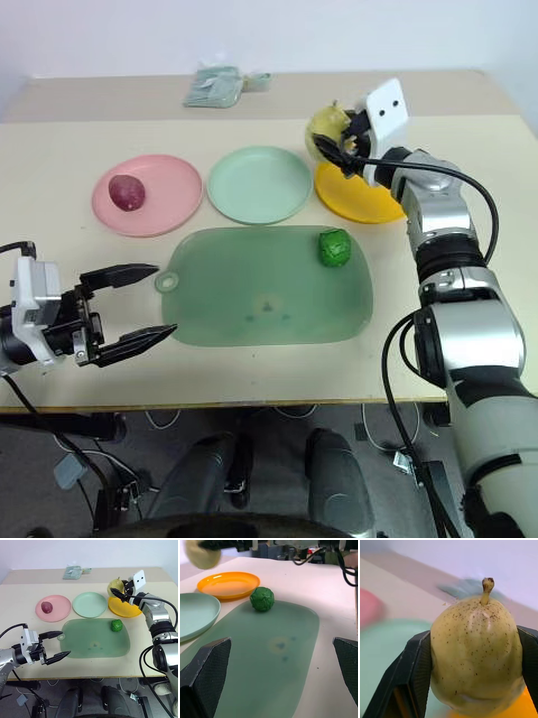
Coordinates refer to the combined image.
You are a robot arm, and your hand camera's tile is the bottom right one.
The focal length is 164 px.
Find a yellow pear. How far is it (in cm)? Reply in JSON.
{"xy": [477, 653], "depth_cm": 7.4}
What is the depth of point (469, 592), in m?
0.481
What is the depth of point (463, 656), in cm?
7.5
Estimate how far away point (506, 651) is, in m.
0.077
